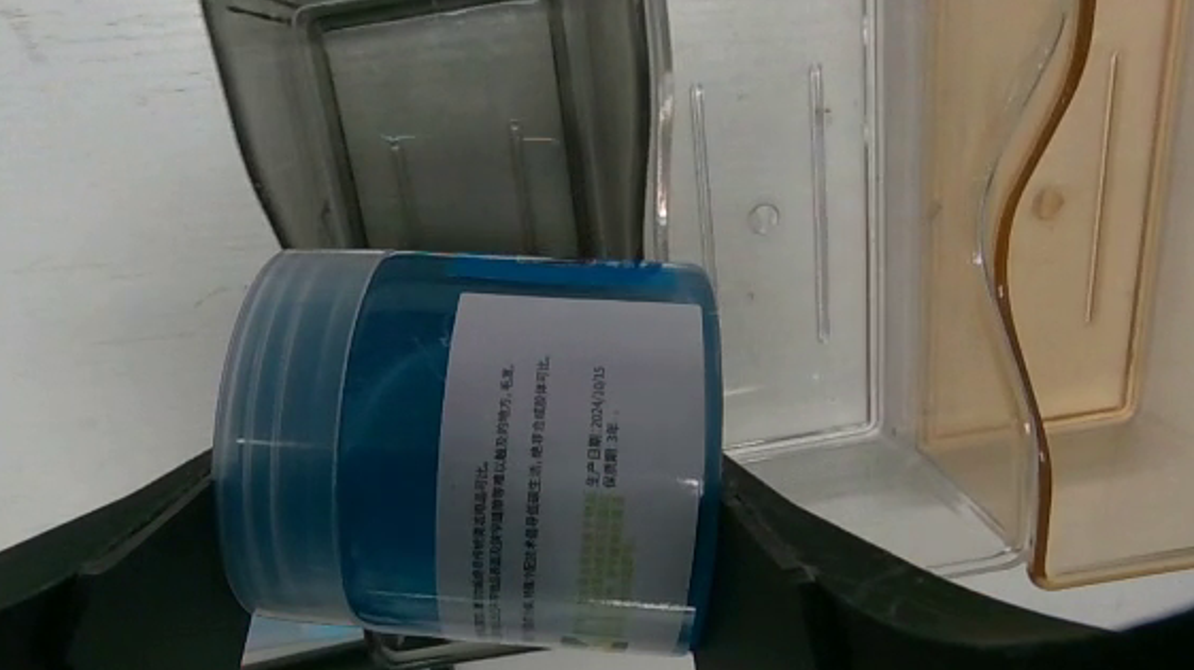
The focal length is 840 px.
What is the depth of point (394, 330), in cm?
11.6
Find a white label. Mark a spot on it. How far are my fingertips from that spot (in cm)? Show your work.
Where the fingertips would meet: at (471, 455), depth ≈ 14.9 cm
White label: at (571, 458), depth ≈ 10.9 cm
Forward = object depth − fingertip depth = 10.9 − 14.9 = -4.0 cm
Right of the fingertips ≈ 1.4 cm
Down from the fingertips ≈ -0.4 cm
Distance = √(forward² + right² + down²) = √((-4.0)² + 1.4² + (-0.4)²) = 4.3 cm
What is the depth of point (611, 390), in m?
0.11
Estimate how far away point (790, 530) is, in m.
0.10
